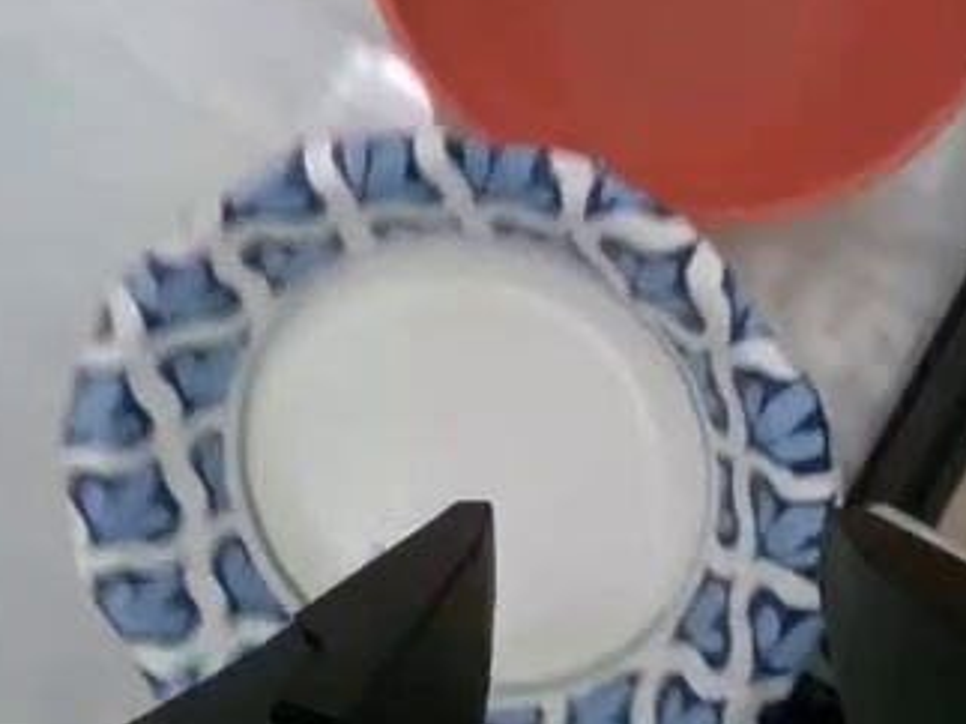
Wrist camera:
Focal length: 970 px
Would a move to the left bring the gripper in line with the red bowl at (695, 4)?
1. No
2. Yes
1.

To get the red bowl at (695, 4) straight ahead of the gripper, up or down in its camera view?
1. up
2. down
1.

